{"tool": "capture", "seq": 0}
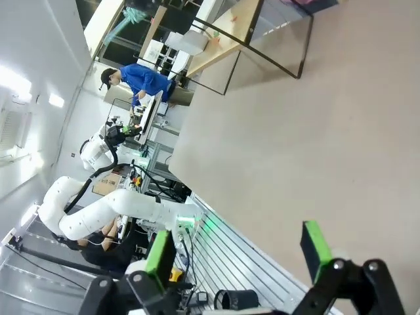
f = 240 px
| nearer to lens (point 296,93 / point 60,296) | point 296,93 |
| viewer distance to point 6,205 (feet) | 9 |
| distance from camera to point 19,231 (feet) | 11 |
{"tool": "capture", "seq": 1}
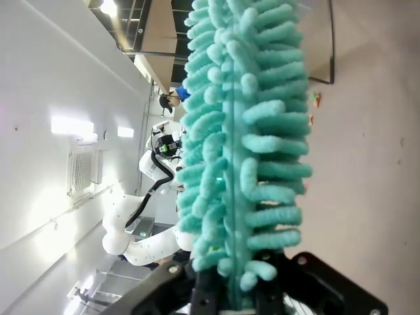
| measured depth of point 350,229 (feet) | 1 |
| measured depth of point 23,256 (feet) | 6 |
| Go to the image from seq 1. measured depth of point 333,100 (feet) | 1 |
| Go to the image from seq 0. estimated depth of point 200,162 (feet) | 3 |
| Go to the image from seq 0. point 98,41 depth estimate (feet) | 13 |
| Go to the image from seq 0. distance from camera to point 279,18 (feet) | 2 |
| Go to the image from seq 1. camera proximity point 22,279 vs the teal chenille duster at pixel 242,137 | teal chenille duster at pixel 242,137 |
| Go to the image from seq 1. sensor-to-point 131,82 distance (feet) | 14 |
